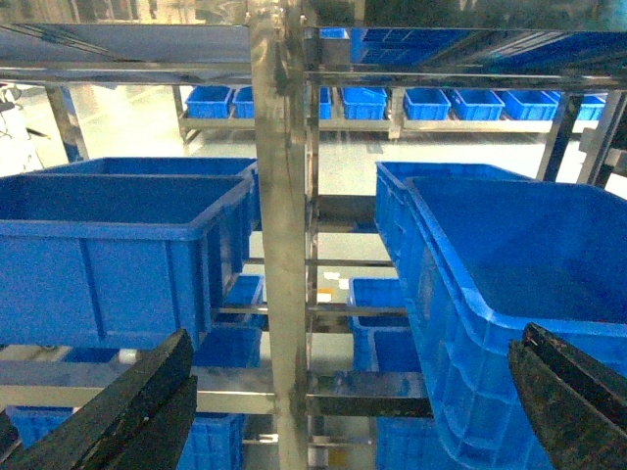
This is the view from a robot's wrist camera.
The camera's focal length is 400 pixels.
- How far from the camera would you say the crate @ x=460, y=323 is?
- About 0.340 m.
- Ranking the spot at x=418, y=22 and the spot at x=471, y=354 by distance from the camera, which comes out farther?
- I think the spot at x=471, y=354.
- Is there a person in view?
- No, nobody is visible.
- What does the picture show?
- Blue bins sit on either side of a metal post, with metal bars and more blue containers behind and dark gripper parts at the bottom edges.
